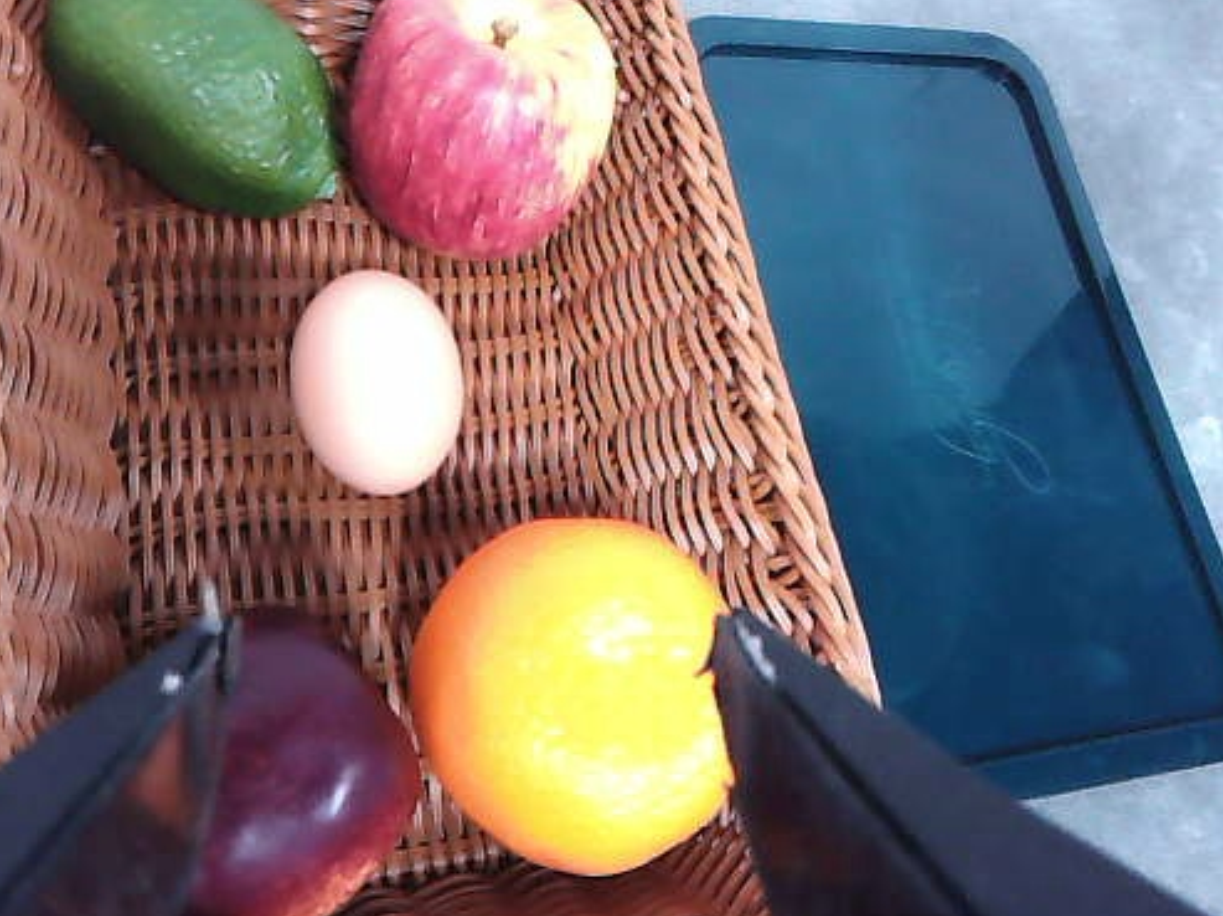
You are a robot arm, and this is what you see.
**Question:** Should the operator aim the camera further left or right to frame the egg at <375, 381> in the middle?
**Answer:** left

**Question:** From the camera's angle, does the dark red fruit at <311, 783> head right if it's pushed at the orange fruit at <571, 693>?
**Answer:** yes

**Question:** Counting pixel columns from the left edge, does the avocado come before the middle column?
**Answer:** yes

**Question:** Which direction, left or right, would you tug the avocado to get it nearer the middle of the image?
**Answer:** right

**Question:** If the egg at <375, 381> slid sideways at a constant speed, which way, left or right, would get it out of the photo later?
**Answer:** right

**Question:** If you crop this photo a little at a time from the top edge, which of the avocado or the orange fruit at <571, 693> gets cut off first?
**Answer:** the avocado

